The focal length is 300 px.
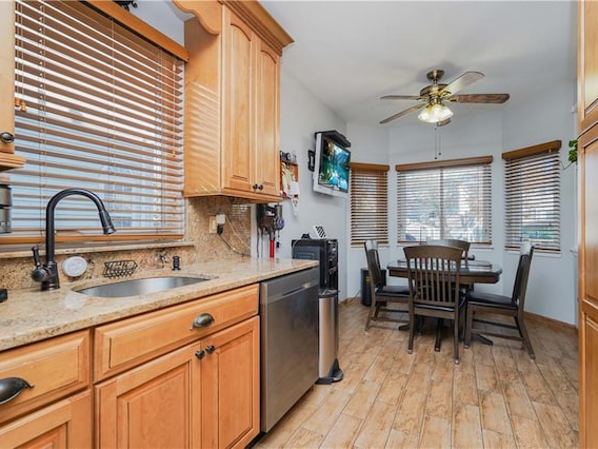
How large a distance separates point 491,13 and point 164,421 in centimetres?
320

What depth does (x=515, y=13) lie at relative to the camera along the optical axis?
226cm

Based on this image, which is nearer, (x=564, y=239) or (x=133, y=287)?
(x=133, y=287)

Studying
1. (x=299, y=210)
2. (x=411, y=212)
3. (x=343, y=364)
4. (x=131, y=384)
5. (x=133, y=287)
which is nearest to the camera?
(x=131, y=384)

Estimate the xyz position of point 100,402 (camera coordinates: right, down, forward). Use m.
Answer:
(-0.59, 0.53, 0.91)

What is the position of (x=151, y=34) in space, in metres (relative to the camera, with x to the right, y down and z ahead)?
(-0.86, -1.10, 1.76)

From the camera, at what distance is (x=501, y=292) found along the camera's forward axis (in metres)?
4.15

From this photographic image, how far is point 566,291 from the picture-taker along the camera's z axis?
134 inches

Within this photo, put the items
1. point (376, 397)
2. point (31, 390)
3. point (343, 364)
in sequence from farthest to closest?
point (343, 364) > point (376, 397) > point (31, 390)

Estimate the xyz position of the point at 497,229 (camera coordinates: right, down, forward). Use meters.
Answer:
(2.76, 0.06, 4.21)

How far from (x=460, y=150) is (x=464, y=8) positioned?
2582 mm

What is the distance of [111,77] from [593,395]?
2.67 m

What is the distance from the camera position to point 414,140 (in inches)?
188

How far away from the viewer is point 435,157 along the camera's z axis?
4.64 metres

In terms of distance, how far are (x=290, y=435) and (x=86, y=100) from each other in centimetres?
207

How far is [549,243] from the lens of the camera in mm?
3612

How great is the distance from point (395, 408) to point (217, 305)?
1.43 metres

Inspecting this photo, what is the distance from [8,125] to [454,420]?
8.36 ft

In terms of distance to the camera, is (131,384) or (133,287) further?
(133,287)

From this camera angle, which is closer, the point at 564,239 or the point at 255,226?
the point at 255,226

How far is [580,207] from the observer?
135cm

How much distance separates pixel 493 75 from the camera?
3191mm

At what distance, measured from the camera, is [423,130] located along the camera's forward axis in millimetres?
4676
